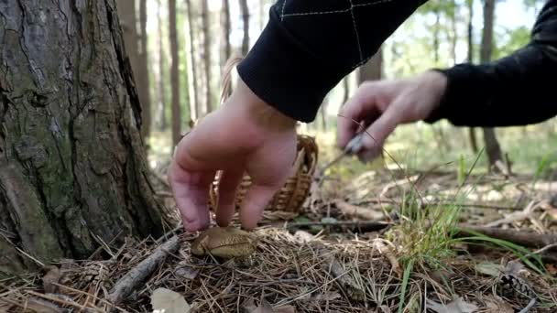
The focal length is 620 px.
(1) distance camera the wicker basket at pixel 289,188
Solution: 1.47 m.
